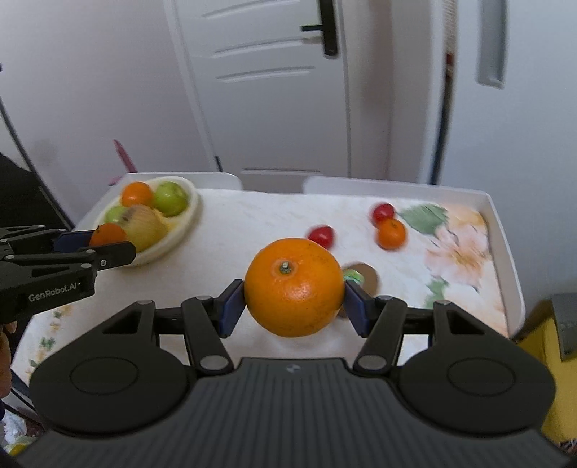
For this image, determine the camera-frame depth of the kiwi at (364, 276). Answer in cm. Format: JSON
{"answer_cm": 24.9}
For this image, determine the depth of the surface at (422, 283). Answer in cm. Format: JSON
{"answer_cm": 27.0}
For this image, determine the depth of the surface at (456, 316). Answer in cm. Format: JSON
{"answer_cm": 7.6}
